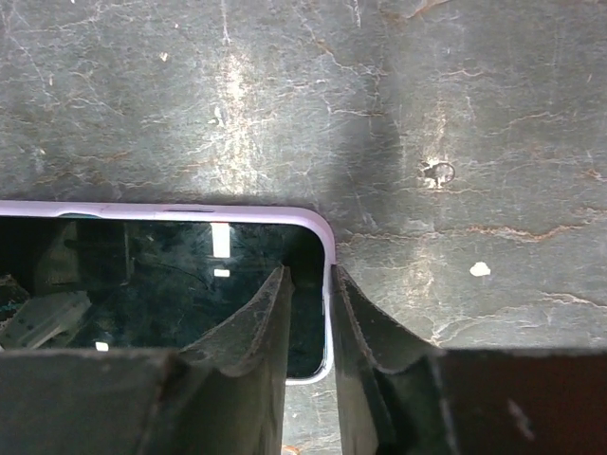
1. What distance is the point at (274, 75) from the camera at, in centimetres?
14 centimetres
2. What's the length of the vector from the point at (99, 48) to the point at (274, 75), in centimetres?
6 centimetres
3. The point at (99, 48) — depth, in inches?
6 inches
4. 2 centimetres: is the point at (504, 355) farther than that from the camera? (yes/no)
yes
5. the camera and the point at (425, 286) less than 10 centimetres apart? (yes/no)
no
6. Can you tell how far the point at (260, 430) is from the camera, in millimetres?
63 millimetres
